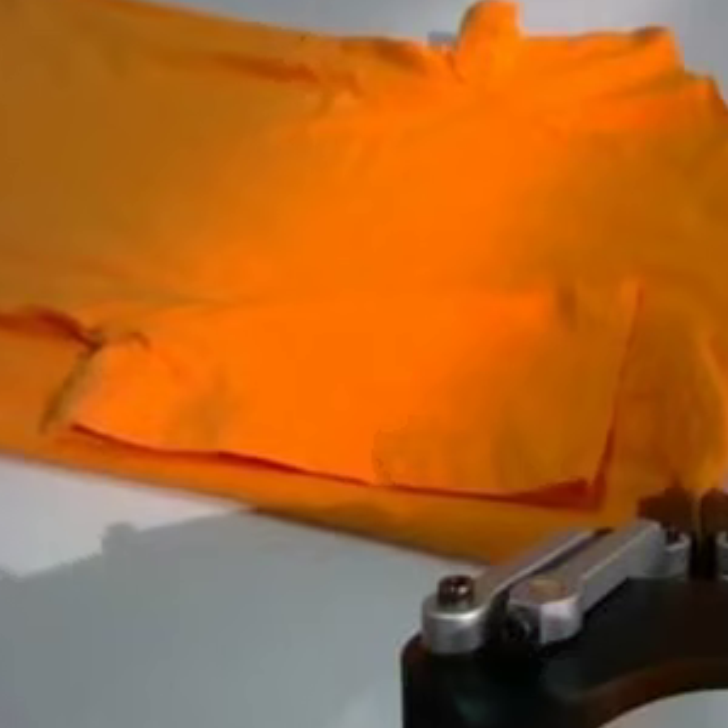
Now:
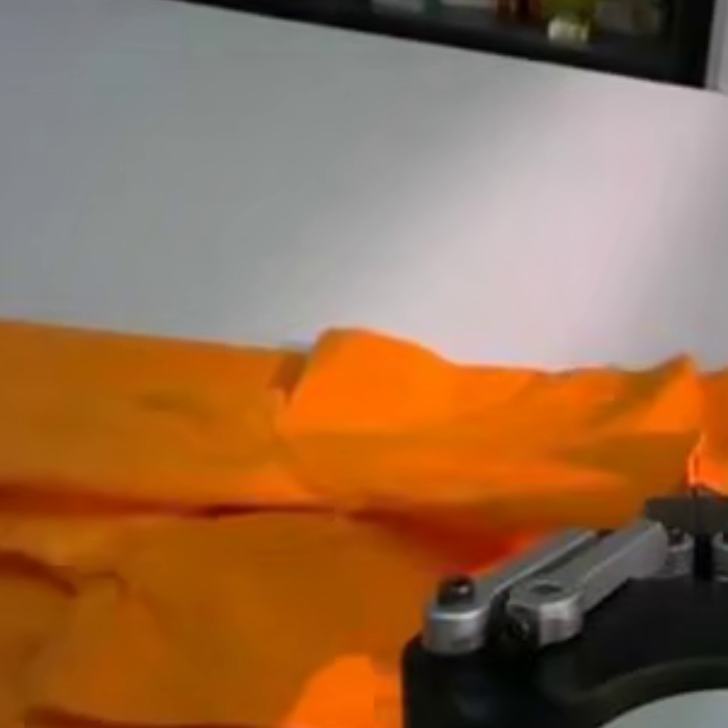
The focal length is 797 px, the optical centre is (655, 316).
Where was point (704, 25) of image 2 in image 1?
out of view
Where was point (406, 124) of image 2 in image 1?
[348, 0]
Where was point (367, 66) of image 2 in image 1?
out of view
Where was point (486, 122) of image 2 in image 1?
out of view
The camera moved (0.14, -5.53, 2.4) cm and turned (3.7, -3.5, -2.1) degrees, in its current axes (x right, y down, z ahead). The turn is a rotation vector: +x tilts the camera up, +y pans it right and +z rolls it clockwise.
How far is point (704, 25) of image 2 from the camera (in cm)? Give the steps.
In image 1: out of view, so can't triangulate
Depth by eye ≈ 162.8 cm
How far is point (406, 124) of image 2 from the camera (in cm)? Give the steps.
In image 1: (348, 0)
Lens distortion: small
Corrected for the turn = (348, 0) rotated by (-3.7, 3.5, 2.1) degrees = (419, 54)
Disparity in y = 54 − 124 = -70 px
Pixels from centre = 54 − 316 = -262 px
Depth = (focal length × move down − pixels from centre × move ahead) / disparity = (797 × (-5.53) − (-262) × 2.4) / (-70) = (-4407.41 − (-628.8)) / (-70) = -3778.61 / (-70) = 54.0 cm
